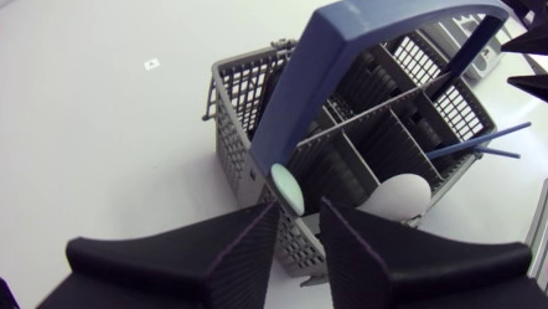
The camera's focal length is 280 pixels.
Where along the depth axis is the white spoon seen at [397, 196], counting from the camera?
=> I'd say 144mm.
i need the depth for pixel [88, 6]
=> 337mm.
Which is more close to camera, pixel [316, 49] or pixel [67, 132]?
=> Looks like pixel [316, 49].
Estimate the camera's range to pixel [324, 307].
=> That's 226mm.
Estimate the distance between the camera and pixel [480, 97].
=> I'd estimate 420mm.
Pixel [363, 148] further away than pixel [206, 176]?
=> Nope
Taking depth into account, what's the distance between pixel [316, 49] and the white spoon seen at [397, 196]?
=> Looks like 99mm.
What is the distance between pixel [88, 6] and pixel [67, 132], measured point to point?
=> About 240mm.
